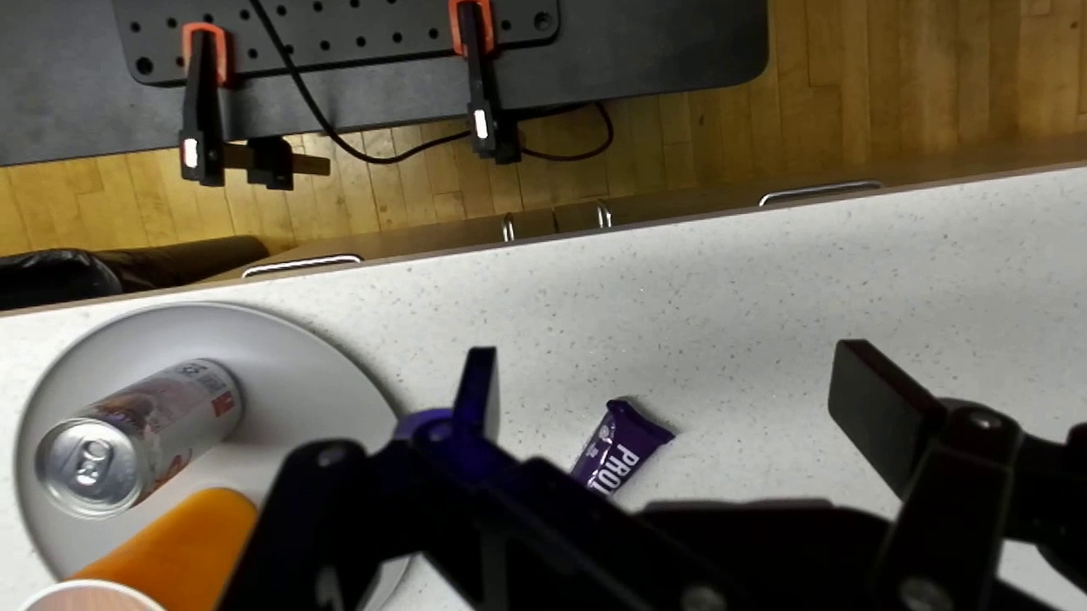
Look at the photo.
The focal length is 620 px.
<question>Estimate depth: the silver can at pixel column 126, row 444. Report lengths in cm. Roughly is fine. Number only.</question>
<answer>31</answer>
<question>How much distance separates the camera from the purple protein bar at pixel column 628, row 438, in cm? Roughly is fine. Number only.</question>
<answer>41</answer>
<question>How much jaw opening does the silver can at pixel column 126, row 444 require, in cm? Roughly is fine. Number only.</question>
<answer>5</answer>
